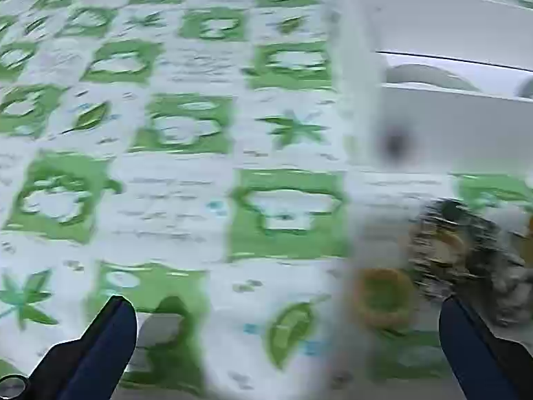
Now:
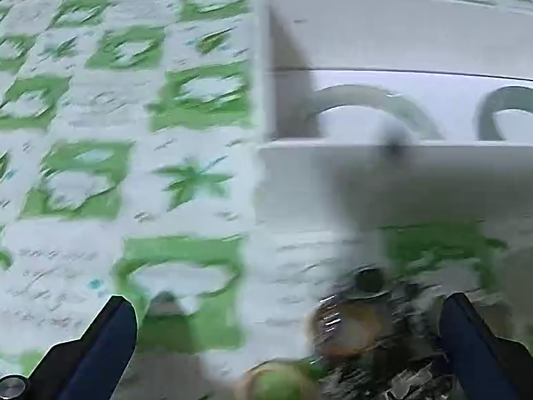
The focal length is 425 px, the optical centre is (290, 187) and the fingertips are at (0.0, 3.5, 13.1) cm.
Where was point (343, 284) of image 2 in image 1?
[430, 211]
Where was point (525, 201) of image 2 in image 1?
out of view
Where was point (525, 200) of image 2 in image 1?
out of view
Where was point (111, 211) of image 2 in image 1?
[222, 148]
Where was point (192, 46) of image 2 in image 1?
[273, 26]
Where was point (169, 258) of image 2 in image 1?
[280, 186]
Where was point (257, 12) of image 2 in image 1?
out of view
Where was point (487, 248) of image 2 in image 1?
out of view
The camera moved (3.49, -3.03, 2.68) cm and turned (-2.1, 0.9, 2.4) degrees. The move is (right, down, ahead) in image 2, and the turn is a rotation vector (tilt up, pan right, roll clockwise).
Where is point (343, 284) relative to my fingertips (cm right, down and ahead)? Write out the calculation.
In image 1: (430, 211)
Lens distortion: small
Corrected for the turn = (430, 211) rotated by (2.1, -0.9, -2.4) degrees = (423, 190)
Parallax in y = 190 - 284 = -94 px
Pixels from centre = 190 - 187 = 3 px
Depth = (focal length × move down - pixels from centre × move ahead) / parallax = (425 × (-3.03) - 3 × 2.68) / (-94) = (-1287.75 - 8.04) / (-94) = -1295.79 / (-94) = 13.8 cm
Right of the camera = (x - centre x) × depth / focal length = (343 - 290) × 13.8 / 425 = 1.7 cm
Down from the camera = (y - centre y) × depth / focal length = (284 - 187) × 13.8 / 425 = 3.1 cm
Offset = (right, down, depth) - fingertips = (1.7, 3.1, 13.8) - (0.0, 3.5, 13.1) = (1.7, -0.4, 0.7) cm
Would closing now pinch that exact spot? maybe
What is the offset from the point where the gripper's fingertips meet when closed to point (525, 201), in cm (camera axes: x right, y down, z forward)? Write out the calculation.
In image 1: out of view, so can't triangulate
Estimated depth ≈ 14.7 cm
Right of the camera ≈ 9.1 cm
Down from the camera ≈ 0.5 cm
Offset = (right, down, depth) - fingertips = (9.1, 0.5, 14.7) - (0.0, 3.5, 13.1) = (9.1, -3.0, 1.6) cm
Would closing now pinch that exact spot? no
